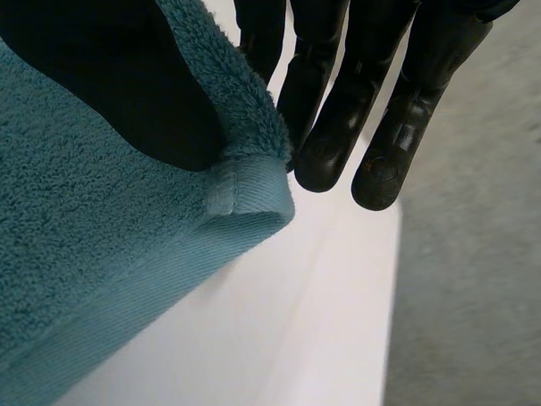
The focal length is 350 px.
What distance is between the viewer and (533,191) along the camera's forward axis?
526 mm

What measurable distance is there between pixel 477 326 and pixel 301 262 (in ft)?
1.90

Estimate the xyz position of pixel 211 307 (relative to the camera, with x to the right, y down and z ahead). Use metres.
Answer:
(-0.031, 0.056, 0.188)

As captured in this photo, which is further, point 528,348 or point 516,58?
point 528,348

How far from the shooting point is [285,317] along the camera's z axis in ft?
0.77

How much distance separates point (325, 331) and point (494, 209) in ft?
1.44

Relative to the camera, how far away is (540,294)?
58.9cm

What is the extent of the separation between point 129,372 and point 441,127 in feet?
1.75

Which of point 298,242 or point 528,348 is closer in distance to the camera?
point 298,242

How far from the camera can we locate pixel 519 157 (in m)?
0.51

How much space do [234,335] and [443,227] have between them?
0.52 meters

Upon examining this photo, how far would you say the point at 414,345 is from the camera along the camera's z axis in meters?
0.75

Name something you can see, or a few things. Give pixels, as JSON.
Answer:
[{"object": "towel", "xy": [73, 257]}]

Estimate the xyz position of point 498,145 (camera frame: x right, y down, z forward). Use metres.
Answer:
(0.334, -0.084, 0.514)

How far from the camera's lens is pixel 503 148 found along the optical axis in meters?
0.51

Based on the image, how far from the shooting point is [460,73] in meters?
0.49

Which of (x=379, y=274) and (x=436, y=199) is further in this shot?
(x=436, y=199)

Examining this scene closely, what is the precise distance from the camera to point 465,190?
562 mm
